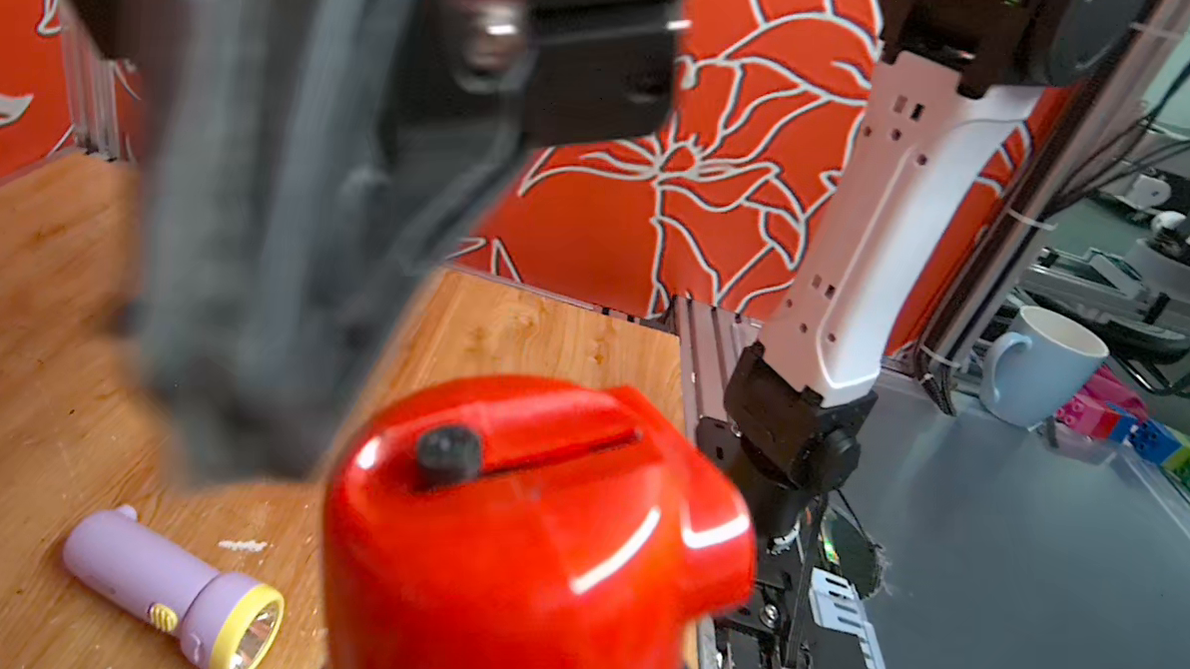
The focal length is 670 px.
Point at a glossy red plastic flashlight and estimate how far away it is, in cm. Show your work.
Position in the image: (536, 529)
Endpoints: (328, 646), (680, 646)
Apparent span = 680 − 328 = 352 px
Actual span ≈ 3.3 cm
Depth = focal length × actual span ÷ apparent span = 670 × 3.3 ÷ 352 = 6.3 cm
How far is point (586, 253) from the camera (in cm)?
80.7
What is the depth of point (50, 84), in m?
0.742
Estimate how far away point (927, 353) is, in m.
0.747
